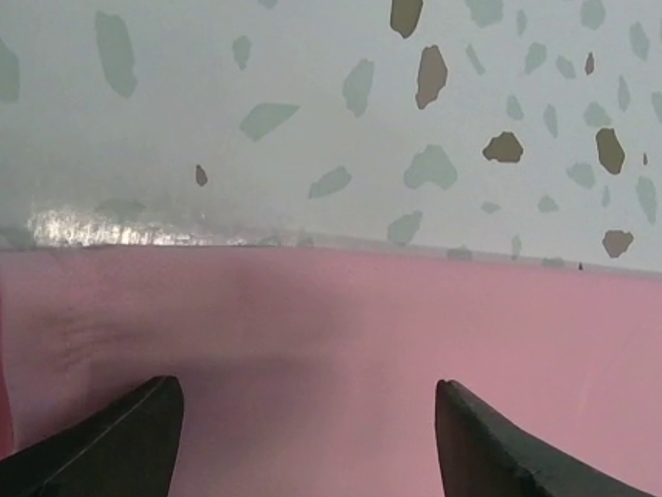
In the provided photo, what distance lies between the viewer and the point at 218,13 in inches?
6.33

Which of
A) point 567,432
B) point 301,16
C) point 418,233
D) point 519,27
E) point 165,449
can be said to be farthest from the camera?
point 567,432

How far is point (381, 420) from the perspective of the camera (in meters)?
0.189

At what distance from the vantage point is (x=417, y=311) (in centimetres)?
19.4

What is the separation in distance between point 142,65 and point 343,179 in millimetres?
63

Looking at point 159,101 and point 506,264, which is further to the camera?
point 506,264

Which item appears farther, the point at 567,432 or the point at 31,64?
the point at 567,432

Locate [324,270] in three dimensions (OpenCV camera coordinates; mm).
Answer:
(-2, 7, 174)

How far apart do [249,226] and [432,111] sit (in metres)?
0.075

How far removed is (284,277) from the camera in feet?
0.547

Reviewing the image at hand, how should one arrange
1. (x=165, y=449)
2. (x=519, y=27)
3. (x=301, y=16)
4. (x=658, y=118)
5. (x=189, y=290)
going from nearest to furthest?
(x=165, y=449) → (x=189, y=290) → (x=301, y=16) → (x=519, y=27) → (x=658, y=118)

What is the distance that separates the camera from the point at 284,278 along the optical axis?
0.167 m

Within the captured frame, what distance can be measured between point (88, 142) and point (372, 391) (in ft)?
0.353

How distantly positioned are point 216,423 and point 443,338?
83 millimetres

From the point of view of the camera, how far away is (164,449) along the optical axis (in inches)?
5.15

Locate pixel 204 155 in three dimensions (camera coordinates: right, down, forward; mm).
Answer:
(-33, -24, 159)

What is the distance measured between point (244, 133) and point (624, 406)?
0.206 m

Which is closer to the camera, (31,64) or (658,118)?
(31,64)

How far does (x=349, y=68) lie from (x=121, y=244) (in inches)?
3.31

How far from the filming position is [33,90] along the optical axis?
0.138 meters

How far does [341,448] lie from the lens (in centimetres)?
18.1

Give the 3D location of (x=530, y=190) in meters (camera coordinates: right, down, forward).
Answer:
(0.074, -0.021, 0.223)

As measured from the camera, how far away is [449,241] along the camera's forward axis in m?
0.204
